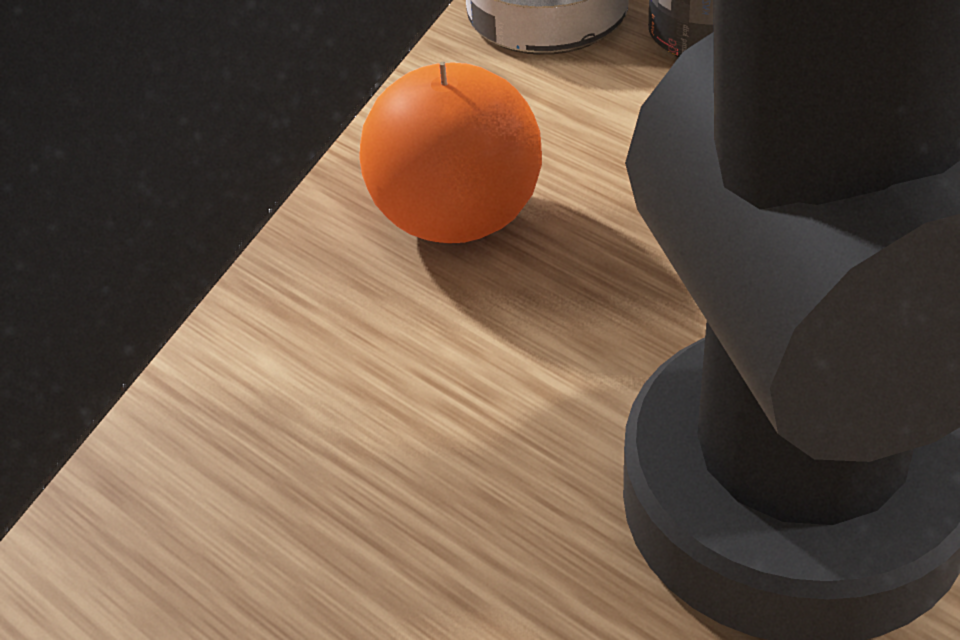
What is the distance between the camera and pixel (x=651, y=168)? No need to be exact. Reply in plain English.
It's 405mm away.

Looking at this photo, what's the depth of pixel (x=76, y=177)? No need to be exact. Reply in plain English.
Roughly 182mm from the viewpoint.

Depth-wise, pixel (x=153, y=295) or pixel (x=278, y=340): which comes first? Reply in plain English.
I'd say pixel (x=153, y=295).

